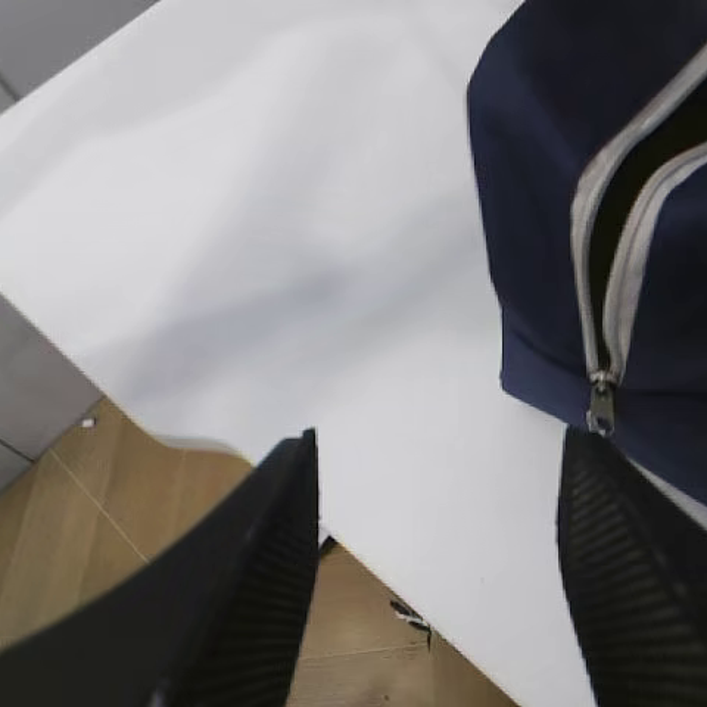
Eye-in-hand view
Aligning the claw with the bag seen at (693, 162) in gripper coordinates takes 2.7 in to the right and 1.3 in up.
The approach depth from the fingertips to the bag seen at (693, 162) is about 3.4 in.
